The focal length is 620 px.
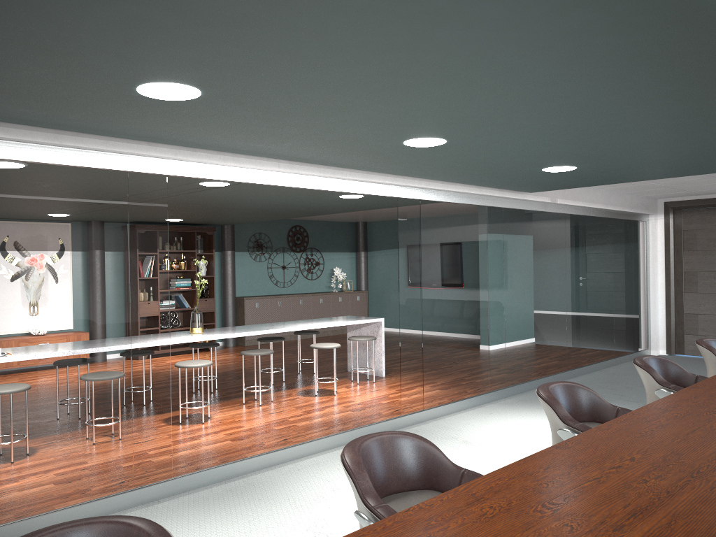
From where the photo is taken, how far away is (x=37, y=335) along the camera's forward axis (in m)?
3.14

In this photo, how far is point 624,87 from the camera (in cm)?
251

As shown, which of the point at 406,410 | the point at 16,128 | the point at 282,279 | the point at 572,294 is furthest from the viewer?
the point at 282,279

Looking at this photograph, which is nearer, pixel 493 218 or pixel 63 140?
pixel 63 140

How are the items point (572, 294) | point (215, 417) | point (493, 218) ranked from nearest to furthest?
1. point (215, 417)
2. point (493, 218)
3. point (572, 294)

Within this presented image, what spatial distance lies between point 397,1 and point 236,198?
4819mm

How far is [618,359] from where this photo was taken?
26.1 ft

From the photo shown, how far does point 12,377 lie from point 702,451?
3.01m

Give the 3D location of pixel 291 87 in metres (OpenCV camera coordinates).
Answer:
(-0.26, -0.71, 2.43)

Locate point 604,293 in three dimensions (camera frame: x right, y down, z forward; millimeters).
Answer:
(3068, 309, 7719)

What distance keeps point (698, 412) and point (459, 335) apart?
10.3 ft

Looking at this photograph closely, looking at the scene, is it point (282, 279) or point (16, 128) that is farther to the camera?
point (282, 279)

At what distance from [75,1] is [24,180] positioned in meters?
1.77

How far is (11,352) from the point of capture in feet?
10.0

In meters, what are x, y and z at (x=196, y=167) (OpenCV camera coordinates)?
(-0.98, -0.61, 3.75)

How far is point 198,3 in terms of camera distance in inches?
64.9

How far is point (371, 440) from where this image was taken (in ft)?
6.70

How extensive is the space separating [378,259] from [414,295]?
7448 millimetres

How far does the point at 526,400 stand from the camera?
599 centimetres

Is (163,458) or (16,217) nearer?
(16,217)

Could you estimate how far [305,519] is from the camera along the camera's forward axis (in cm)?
325

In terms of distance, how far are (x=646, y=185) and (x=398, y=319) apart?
19.9 ft

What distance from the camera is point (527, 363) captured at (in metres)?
6.43
